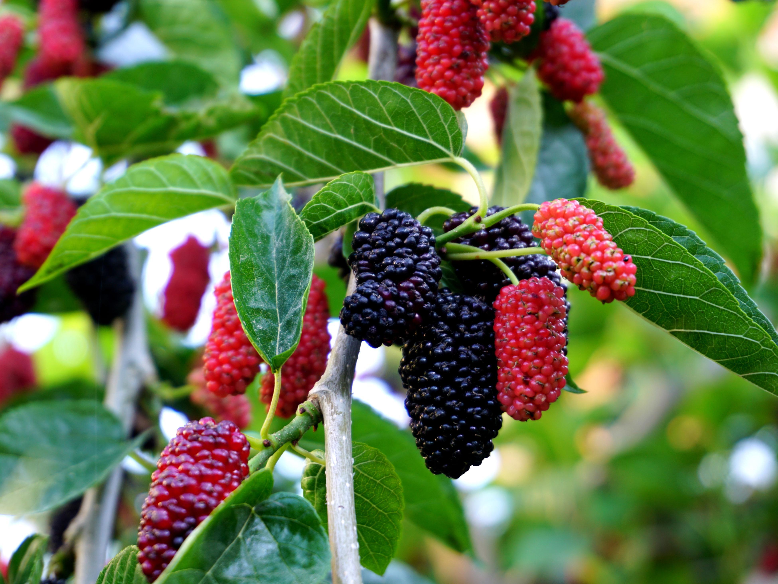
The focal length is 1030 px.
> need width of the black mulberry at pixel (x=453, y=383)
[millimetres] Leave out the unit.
15
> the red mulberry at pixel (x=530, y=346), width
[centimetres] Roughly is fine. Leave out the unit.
1
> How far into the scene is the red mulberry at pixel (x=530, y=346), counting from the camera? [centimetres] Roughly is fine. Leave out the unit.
16
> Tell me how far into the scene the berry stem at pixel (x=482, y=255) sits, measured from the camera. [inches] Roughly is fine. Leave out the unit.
7
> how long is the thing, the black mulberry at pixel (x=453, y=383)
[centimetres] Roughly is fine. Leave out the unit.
3
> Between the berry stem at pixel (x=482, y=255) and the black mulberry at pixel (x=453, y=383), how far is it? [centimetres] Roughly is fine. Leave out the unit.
2
